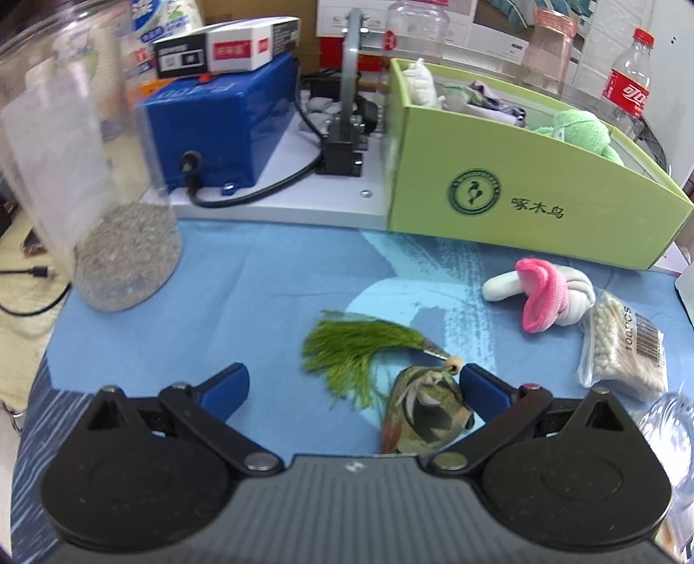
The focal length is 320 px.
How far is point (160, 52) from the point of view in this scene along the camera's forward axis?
0.601 feet

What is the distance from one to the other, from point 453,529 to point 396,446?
8.6 cm

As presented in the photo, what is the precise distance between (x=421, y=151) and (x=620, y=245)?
0.20 m

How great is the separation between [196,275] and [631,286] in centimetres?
37.3

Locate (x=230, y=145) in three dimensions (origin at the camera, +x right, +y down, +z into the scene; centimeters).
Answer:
(-9.3, -10.5, 20.8)

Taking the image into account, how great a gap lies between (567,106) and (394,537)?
38.9 cm

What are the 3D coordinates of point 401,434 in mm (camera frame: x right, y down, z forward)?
(18, 60, 123)

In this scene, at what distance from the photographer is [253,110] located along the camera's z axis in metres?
0.20

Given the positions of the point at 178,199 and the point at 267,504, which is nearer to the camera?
the point at 267,504

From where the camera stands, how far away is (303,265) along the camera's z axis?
0.689ft

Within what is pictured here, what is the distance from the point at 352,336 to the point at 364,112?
0.777ft

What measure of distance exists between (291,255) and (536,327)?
0.17 meters

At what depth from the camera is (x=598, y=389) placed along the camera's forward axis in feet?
0.26

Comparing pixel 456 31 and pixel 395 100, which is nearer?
pixel 395 100

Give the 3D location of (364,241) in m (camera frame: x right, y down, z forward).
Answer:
(0.004, -0.034, 0.228)

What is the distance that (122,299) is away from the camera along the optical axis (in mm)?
168

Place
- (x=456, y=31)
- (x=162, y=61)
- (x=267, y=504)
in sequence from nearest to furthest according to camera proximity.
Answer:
(x=267, y=504), (x=162, y=61), (x=456, y=31)

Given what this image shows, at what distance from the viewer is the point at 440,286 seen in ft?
0.69

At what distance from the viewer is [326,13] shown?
0.991 ft

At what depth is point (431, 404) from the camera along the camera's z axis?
123 mm

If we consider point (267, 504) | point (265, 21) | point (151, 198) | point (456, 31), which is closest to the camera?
point (267, 504)

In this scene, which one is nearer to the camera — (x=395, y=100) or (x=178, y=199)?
(x=395, y=100)

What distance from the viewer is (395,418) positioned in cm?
12.8
